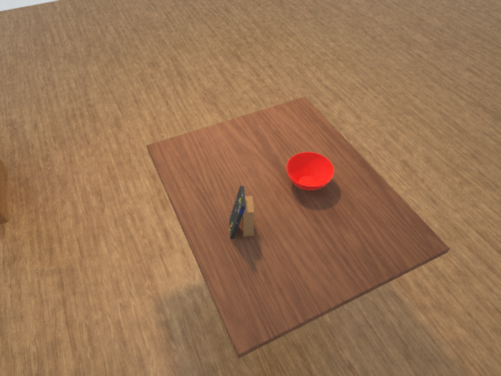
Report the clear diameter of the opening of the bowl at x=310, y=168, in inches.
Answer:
6.5
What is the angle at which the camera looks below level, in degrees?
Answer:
50
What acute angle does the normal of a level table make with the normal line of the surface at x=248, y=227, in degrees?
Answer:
90
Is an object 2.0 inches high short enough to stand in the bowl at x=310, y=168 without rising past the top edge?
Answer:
Yes
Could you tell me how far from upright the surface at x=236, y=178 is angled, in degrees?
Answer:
90
